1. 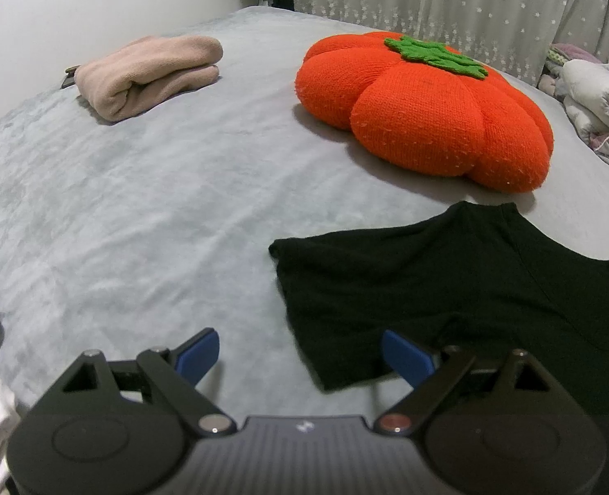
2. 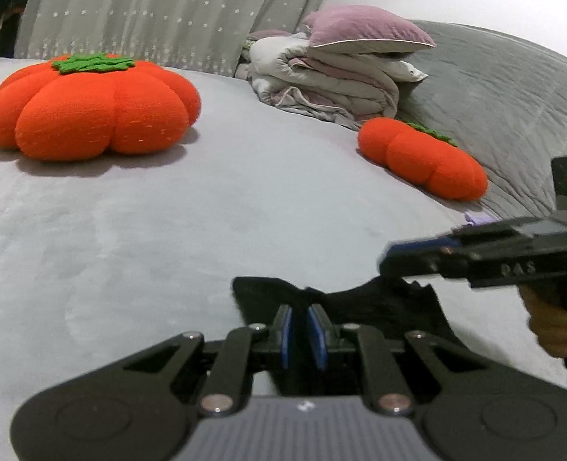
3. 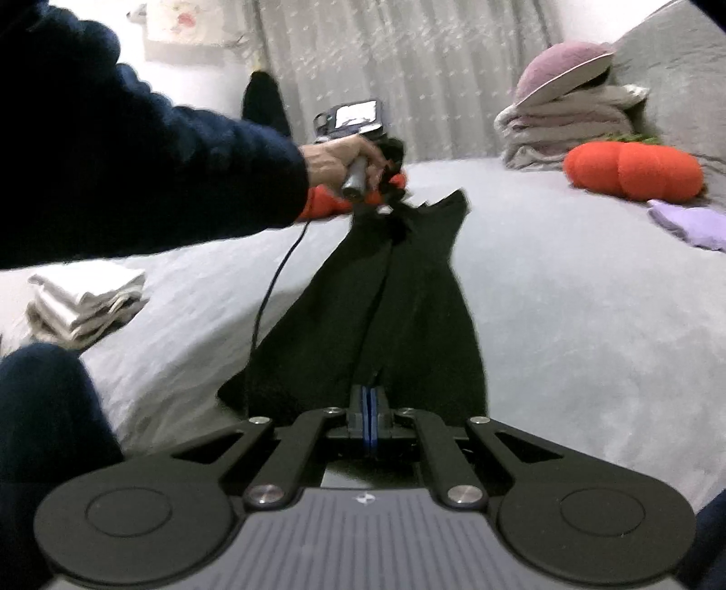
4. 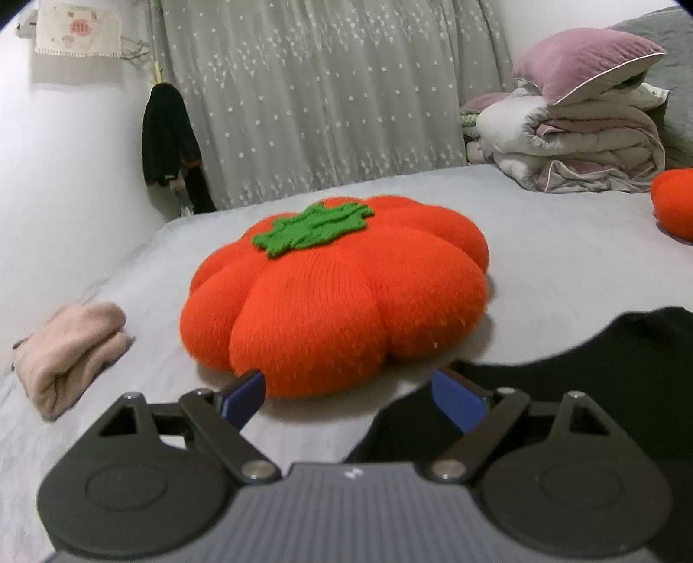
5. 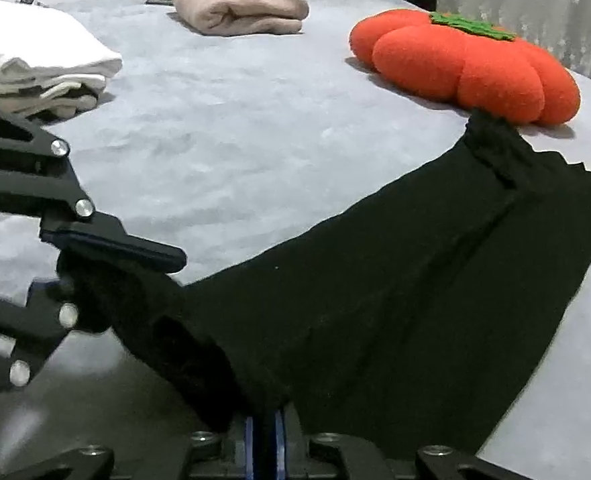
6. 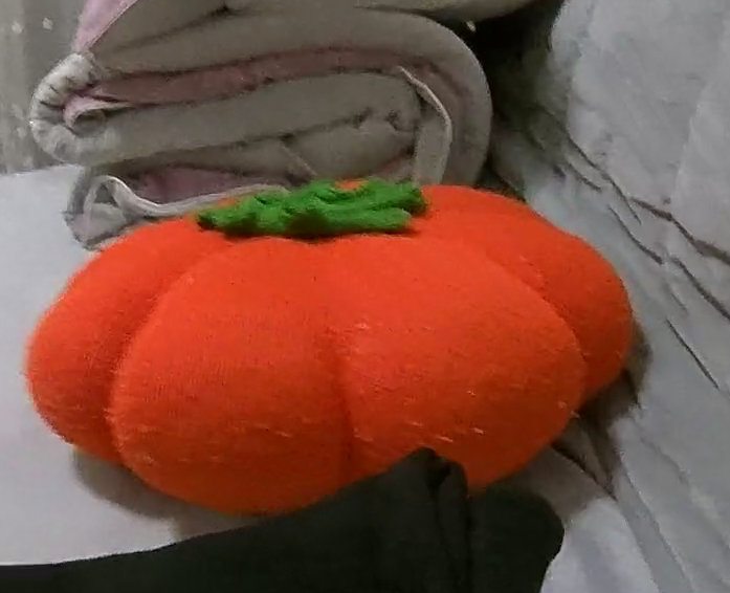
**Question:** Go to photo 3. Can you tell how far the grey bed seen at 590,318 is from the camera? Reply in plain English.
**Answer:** The camera is 24.9 cm from the grey bed seen at 590,318.

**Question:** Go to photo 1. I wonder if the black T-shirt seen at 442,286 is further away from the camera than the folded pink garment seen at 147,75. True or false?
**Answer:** false

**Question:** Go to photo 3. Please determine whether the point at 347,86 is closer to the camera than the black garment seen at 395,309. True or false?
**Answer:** false

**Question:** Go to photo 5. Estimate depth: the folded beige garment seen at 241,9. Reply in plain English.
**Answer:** Estimated at 89.3 cm.

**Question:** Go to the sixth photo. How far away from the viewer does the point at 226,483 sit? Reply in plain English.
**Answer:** It's about 37.6 cm away.

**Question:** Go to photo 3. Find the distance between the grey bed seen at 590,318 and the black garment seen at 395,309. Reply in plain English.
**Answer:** 18.2 cm

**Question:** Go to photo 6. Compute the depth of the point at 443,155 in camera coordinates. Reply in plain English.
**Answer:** Estimated at 82.7 cm.

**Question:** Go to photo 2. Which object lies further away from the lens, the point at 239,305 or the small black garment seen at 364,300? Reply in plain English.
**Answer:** The small black garment seen at 364,300, it's more distant.

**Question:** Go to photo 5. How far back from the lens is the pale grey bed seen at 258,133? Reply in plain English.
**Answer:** Somewhere near 48.1 cm.

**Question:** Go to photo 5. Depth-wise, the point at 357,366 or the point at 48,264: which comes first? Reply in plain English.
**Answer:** Should be the point at 357,366.

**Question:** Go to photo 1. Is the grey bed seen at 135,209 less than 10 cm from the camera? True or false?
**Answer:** false

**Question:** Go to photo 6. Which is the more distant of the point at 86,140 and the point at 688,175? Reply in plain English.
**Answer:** The point at 86,140, it's more distant.

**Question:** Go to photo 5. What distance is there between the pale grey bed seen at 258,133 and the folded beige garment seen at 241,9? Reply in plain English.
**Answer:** About 54.1 cm, straight-line.

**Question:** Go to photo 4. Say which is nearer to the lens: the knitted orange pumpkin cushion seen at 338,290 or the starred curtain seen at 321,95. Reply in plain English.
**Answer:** That would be the knitted orange pumpkin cushion.

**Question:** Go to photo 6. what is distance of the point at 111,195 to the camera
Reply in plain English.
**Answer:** The depth is 89.7 cm.

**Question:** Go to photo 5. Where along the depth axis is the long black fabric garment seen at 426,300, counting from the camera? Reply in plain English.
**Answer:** 28.6 cm or so.

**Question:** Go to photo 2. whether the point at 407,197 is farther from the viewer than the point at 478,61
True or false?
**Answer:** false

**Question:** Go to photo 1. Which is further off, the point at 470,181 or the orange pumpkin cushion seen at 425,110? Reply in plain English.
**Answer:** Probably the point at 470,181.

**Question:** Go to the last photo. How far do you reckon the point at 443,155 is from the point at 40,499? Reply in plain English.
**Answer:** I get 54.8 cm.

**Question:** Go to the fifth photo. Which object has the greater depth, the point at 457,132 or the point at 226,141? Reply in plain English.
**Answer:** The point at 457,132 is further.

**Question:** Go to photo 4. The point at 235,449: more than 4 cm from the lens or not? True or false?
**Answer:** true

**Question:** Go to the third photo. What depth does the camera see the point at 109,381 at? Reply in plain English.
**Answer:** About 29.9 cm from the camera.

